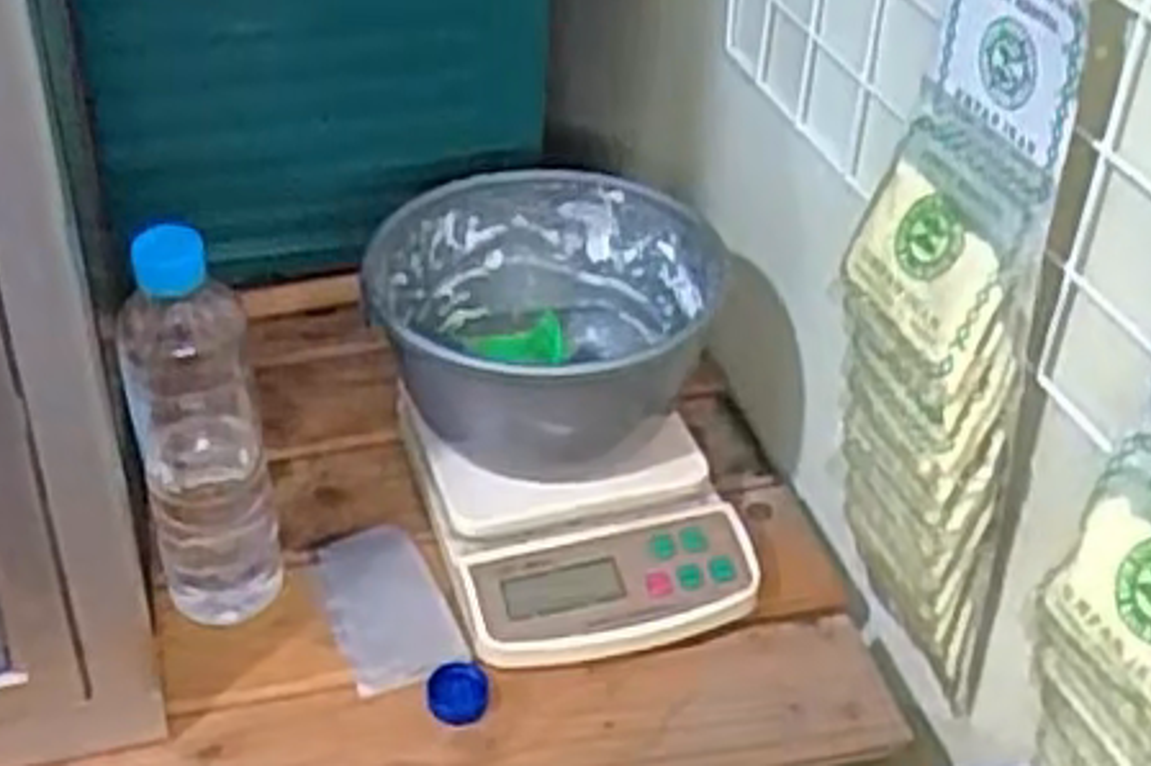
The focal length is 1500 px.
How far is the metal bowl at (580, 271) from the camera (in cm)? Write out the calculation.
Endpoints: (358, 274), (725, 274)
Actual size ≈ 20.8 cm
Size in pixels = 725 - 358 = 367 px
Distance from the camera = focal length * actual size / size in pixels = 1500 * 20.8 / 367 = 85.0 cm
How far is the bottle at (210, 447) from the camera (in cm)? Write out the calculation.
Endpoints: (162, 224), (230, 626)
Actual size ≈ 20.4 cm
Size in pixels = sqrt((230 - 162)^2 + (626 - 224)^2) = 408 px
Distance from the camera = focal length * actual size / size in pixels = 1500 * 20.4 / 408 = 75.0 cm
